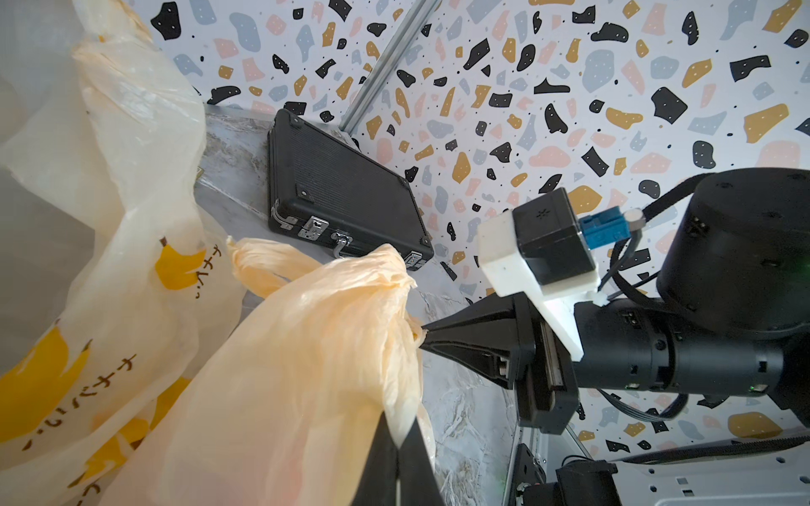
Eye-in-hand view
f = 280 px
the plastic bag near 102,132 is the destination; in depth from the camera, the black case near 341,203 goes closer
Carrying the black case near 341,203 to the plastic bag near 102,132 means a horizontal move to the left in the frame.
